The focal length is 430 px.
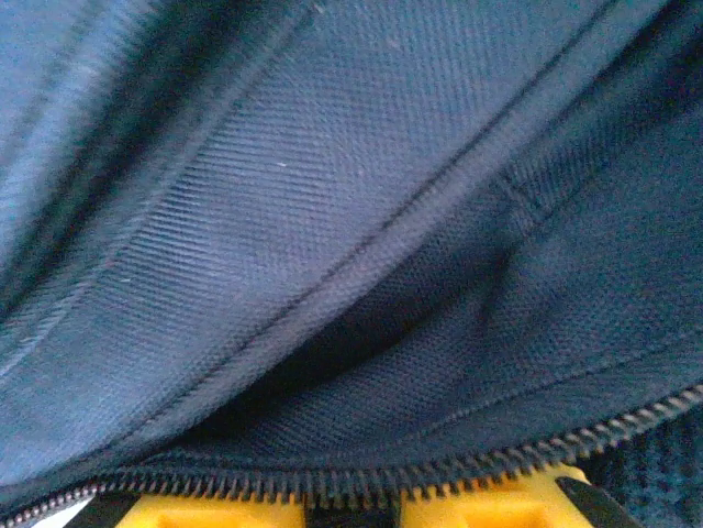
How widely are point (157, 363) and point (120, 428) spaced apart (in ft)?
0.04

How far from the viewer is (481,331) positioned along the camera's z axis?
2.89 inches

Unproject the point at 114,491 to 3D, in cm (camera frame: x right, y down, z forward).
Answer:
(-3.4, 3.1, 6.1)

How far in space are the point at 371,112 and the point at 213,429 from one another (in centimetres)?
5.9

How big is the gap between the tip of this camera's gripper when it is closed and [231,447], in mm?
30

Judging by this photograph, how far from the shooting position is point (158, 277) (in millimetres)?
70

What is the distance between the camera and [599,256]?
0.236 feet

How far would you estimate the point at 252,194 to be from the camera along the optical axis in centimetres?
6.6

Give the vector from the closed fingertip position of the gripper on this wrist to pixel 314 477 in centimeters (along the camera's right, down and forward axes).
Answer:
(-0.6, -0.6, -3.3)

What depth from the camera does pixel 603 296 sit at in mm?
68

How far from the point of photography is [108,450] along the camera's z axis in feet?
0.24

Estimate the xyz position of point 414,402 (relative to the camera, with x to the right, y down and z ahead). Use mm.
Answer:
(10, 21, 69)

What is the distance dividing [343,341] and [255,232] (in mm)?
26

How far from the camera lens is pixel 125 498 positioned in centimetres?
5.9

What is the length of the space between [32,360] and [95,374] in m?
0.01

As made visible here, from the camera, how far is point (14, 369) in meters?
0.07

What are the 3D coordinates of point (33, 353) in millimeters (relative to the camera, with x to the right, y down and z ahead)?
(-55, 15, 74)

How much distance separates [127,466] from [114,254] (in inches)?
1.40

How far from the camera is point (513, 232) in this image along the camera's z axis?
0.254ft

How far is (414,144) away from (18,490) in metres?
0.09

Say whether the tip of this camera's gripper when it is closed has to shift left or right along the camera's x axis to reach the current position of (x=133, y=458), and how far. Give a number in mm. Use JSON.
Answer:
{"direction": "left", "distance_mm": 38}
